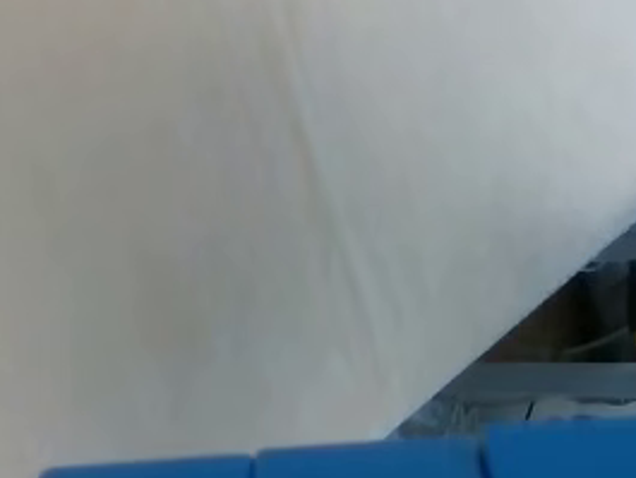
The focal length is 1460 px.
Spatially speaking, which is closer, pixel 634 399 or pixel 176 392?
pixel 176 392

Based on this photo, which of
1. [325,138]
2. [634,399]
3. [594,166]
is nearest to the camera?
[325,138]

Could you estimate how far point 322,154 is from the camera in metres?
0.451

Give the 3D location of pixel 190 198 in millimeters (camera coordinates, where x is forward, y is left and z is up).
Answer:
(416, 36, 12)

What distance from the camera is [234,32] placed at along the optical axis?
0.431 m

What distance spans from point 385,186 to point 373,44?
4.5 centimetres

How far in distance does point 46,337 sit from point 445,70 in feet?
0.581

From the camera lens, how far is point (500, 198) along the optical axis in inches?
19.89

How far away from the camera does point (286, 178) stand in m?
0.441

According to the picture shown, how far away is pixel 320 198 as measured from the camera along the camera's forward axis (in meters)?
0.449

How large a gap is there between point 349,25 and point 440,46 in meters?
0.042

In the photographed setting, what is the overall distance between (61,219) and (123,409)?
54mm

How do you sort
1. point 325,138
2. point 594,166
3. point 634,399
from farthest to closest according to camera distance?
1. point 634,399
2. point 594,166
3. point 325,138

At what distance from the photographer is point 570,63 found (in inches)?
21.10

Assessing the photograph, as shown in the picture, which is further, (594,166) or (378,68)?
(594,166)

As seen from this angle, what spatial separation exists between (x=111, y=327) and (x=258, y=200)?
2.52 inches

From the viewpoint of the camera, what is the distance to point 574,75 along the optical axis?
537 mm

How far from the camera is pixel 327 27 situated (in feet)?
1.497

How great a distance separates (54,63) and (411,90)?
0.134 m

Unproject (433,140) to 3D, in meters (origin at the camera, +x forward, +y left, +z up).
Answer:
(0.485, -0.038, 0.033)

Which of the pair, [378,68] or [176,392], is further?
[378,68]

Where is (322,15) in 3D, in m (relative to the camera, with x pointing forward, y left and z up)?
(0.456, -0.002, 0.069)

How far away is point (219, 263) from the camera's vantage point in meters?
0.421
